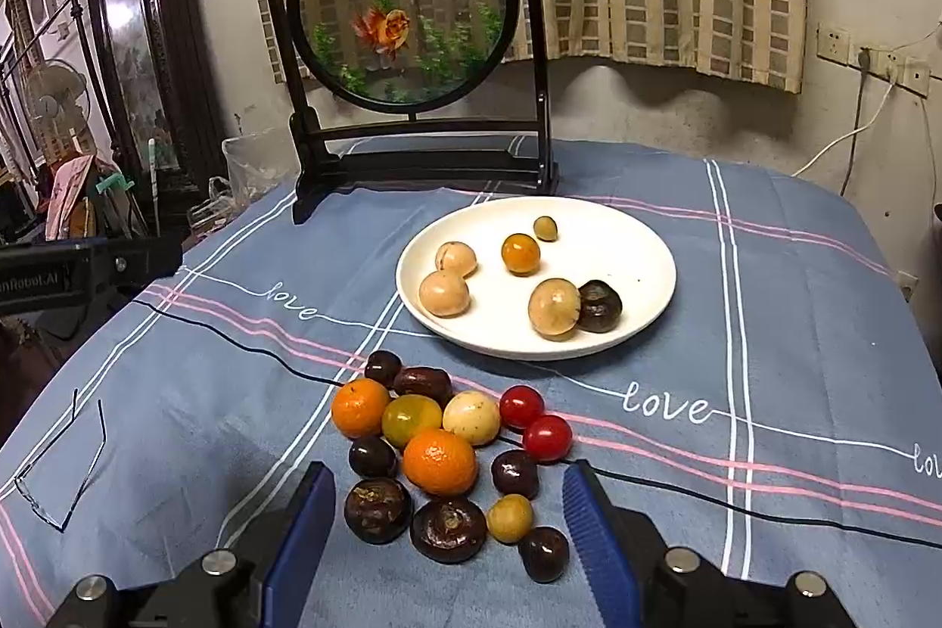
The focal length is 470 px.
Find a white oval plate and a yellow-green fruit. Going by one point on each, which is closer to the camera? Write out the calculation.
White oval plate: at (607, 245), depth ≈ 45.2 cm
Yellow-green fruit: at (510, 518), depth ≈ 25.1 cm
Depths: 25.1 < 45.2
Answer: yellow-green fruit
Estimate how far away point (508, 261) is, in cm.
43.0
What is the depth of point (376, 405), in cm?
31.9
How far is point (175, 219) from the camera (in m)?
1.519
